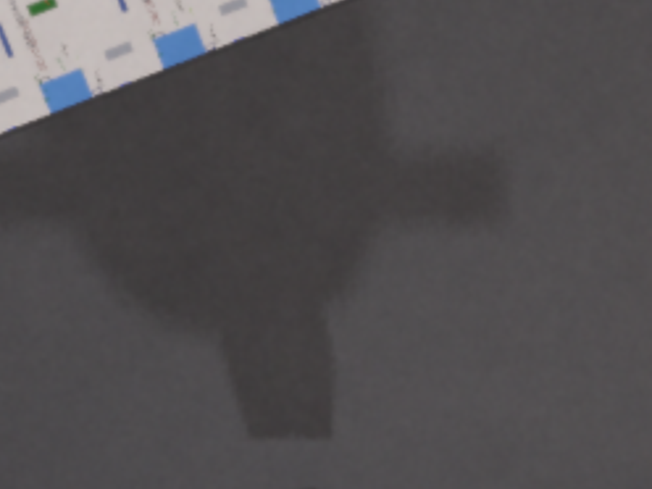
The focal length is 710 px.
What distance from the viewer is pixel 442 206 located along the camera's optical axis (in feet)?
0.584

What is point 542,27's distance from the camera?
17.9 cm

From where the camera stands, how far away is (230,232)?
0.563 feet

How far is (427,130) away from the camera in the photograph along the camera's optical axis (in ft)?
0.580

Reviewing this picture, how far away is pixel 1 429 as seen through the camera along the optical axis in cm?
16.6

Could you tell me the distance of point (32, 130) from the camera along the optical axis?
165 millimetres

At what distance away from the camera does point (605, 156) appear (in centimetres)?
18.2

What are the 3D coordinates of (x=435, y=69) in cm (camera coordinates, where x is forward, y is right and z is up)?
(17.6, 2.5, 4.1)

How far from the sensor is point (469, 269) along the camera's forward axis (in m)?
0.179

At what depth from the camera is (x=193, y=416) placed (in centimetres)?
17.2
